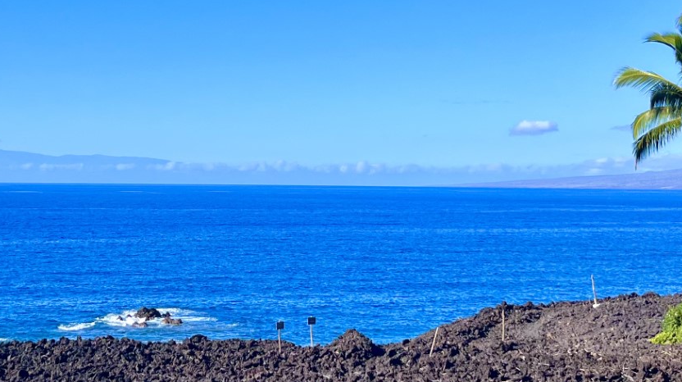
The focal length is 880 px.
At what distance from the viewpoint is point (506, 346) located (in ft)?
72.3

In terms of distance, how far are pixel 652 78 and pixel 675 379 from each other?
39.6 ft

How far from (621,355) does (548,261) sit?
160 feet

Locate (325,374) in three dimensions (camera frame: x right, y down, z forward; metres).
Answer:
(-0.34, 3.54, 17.01)

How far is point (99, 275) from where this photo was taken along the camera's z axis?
52224 millimetres

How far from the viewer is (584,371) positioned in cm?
1698

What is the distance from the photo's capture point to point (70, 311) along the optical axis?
122 feet

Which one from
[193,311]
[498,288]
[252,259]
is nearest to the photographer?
[193,311]

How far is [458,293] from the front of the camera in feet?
150

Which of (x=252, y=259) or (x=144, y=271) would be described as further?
(x=252, y=259)

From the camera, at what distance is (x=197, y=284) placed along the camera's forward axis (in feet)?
160

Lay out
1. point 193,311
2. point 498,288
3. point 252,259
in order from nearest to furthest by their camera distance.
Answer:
point 193,311
point 498,288
point 252,259

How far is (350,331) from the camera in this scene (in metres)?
21.7

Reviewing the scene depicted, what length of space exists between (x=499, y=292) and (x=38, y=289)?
24.2 metres

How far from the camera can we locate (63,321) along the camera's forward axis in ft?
113

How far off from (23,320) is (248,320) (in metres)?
9.26

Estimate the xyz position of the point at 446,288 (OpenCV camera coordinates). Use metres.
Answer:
(5.52, 5.27, 48.02)

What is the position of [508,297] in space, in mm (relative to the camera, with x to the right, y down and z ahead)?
(8250, 5362, 45062)

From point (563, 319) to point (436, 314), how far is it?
1156cm

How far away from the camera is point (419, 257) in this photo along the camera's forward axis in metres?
67.2

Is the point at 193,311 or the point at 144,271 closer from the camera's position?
the point at 193,311

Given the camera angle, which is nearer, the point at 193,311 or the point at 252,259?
the point at 193,311

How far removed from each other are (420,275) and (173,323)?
23498 mm
